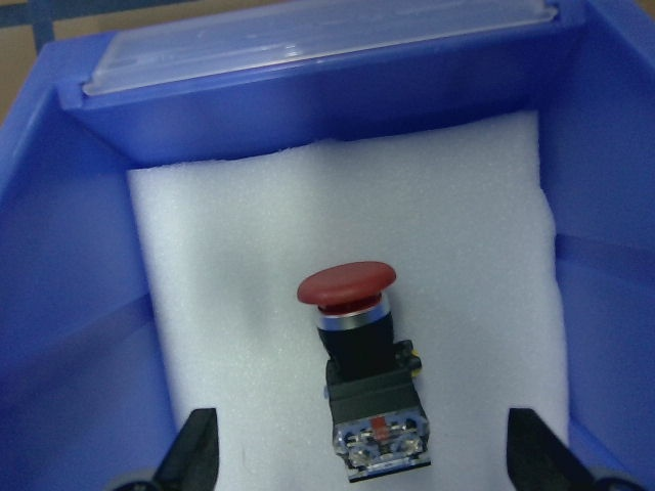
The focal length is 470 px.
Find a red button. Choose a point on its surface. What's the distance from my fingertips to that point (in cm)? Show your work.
Where the fingertips would meet: pixel (367, 417), depth ≈ 16.0 cm
Red button: pixel (344, 288), depth ≈ 16.7 cm
Forward = object depth − fingertip depth = 16.7 − 16.0 = 0.7 cm
Right of the fingertips ≈ -0.7 cm
Down from the fingertips ≈ -4.3 cm
Distance = √(forward² + right² + down²) = √(0.7² + (-0.7)² + (-4.3)²) = 4.4 cm
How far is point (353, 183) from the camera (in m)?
0.20
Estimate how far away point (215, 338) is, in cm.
20.5
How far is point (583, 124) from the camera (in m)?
0.16
